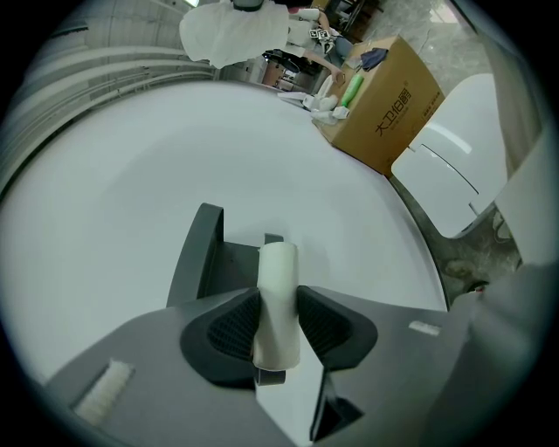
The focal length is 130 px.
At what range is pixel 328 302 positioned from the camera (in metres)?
0.076

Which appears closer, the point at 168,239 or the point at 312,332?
the point at 312,332

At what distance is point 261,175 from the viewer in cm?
32.2

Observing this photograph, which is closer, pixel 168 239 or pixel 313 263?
pixel 168 239

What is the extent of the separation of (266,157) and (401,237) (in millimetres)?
609

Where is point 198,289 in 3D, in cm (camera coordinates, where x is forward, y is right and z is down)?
(8.0, -5.8, 4.9)

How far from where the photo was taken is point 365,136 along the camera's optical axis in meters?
0.637

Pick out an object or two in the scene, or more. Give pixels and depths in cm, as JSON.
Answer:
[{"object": "old roll", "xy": [277, 261], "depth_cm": 11.9}]

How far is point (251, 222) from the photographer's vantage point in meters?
0.236

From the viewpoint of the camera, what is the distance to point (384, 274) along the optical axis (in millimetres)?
281

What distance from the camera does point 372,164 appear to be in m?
0.781

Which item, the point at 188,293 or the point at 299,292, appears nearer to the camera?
the point at 188,293

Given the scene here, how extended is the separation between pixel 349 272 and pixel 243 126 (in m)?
0.639

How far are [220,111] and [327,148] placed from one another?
611 mm

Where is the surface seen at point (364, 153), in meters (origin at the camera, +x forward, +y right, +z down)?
(0.722, 0.560, -0.451)

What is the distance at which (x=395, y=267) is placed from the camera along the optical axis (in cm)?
31.2

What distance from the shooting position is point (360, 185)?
527 mm

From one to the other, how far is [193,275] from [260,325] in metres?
0.074
